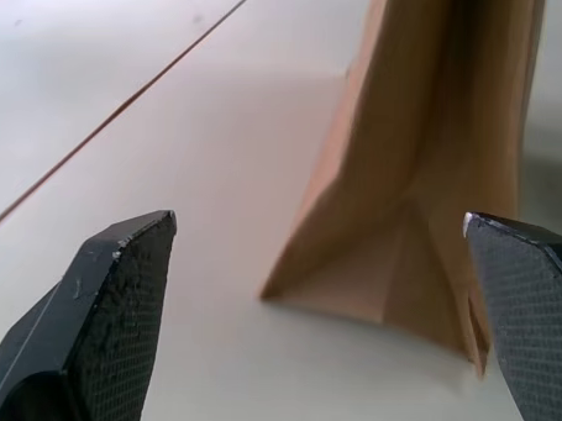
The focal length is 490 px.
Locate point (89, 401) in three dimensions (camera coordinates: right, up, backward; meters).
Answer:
(-0.024, -0.024, -0.061)

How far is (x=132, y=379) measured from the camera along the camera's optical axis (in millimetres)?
74

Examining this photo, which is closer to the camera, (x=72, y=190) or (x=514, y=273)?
(x=514, y=273)

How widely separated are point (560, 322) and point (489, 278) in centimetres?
2.3

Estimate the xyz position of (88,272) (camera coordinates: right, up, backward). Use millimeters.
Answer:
(-28, -9, -69)

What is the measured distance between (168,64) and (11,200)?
141 millimetres

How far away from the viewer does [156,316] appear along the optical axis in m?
0.09

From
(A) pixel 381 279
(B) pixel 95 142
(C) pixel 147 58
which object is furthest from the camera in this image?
(C) pixel 147 58

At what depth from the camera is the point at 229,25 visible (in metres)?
0.37

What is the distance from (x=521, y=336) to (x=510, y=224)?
2.1 centimetres

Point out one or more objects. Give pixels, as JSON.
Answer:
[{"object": "bag", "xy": [430, 148]}]

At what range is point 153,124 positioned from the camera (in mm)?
268

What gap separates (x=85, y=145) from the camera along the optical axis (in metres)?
0.25

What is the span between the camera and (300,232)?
0.18 metres

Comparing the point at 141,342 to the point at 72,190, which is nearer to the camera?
the point at 141,342

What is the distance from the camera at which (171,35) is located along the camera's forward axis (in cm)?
34.5

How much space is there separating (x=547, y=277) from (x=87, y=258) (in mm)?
69

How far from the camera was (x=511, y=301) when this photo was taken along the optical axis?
0.279 feet
